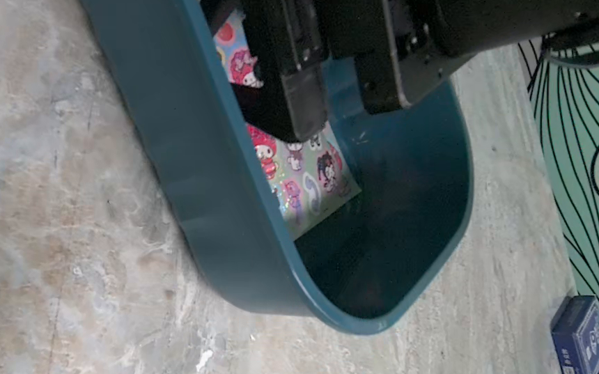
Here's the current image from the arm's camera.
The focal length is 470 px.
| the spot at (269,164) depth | 25cm |
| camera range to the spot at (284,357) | 24cm |
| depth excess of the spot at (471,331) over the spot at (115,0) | 24cm |
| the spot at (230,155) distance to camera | 17cm |
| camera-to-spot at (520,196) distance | 55cm |
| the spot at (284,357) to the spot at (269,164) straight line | 9cm |
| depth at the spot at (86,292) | 16cm |
